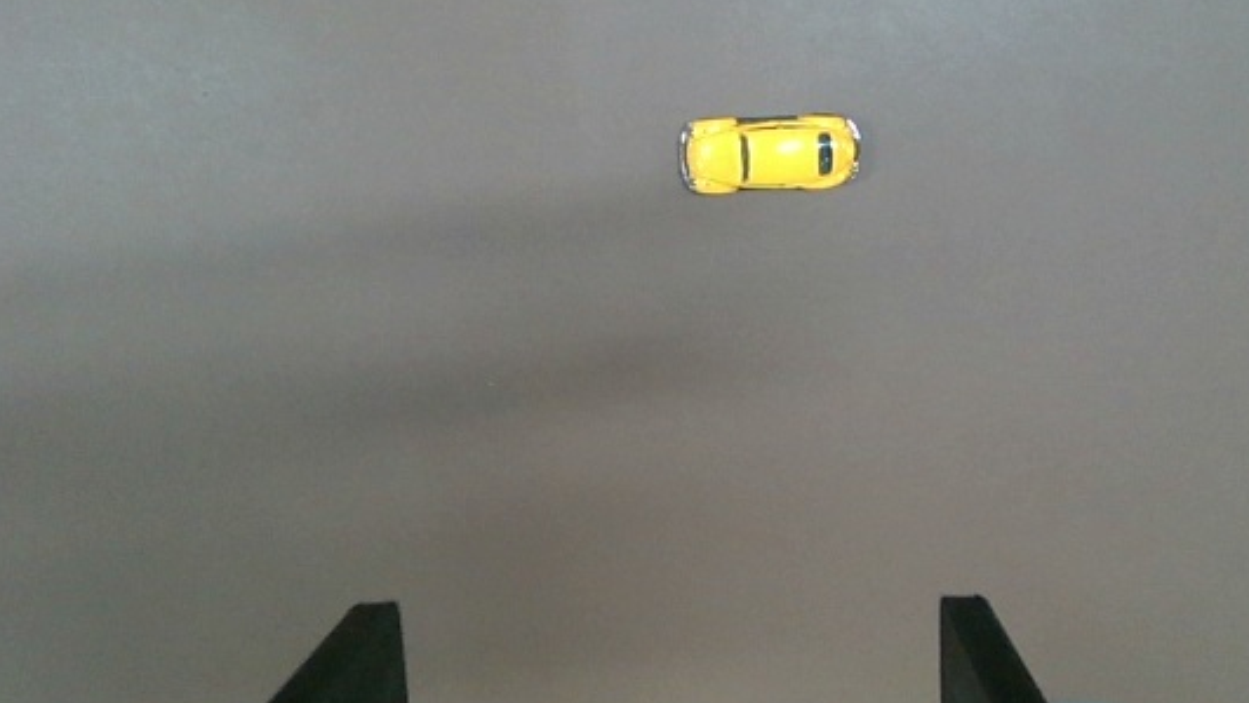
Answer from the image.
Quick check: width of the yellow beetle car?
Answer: 45 mm.
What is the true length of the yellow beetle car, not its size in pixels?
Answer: 114 mm.
